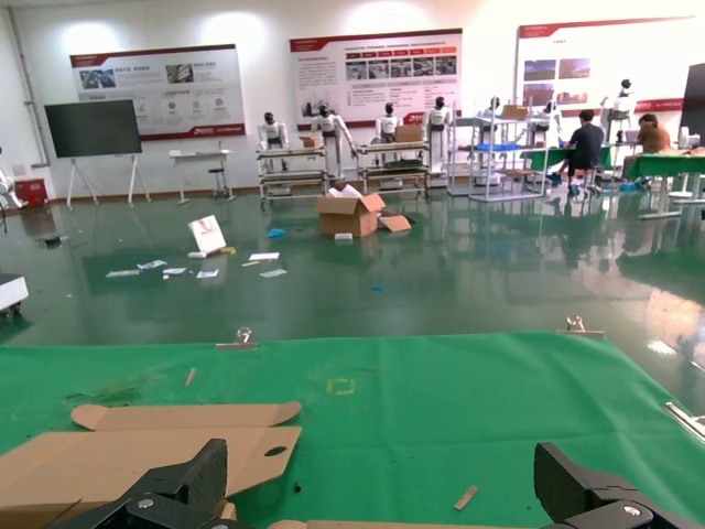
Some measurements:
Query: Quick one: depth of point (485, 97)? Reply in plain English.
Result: Roughly 7.06 meters.
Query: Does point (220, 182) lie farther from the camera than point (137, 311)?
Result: Yep.
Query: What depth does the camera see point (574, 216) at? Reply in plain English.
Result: Approximately 5.39 meters.
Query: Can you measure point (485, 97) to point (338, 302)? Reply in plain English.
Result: The distance is about 5.49 meters.
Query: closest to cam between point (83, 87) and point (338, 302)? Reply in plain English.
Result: Point (338, 302) is the nearer one.
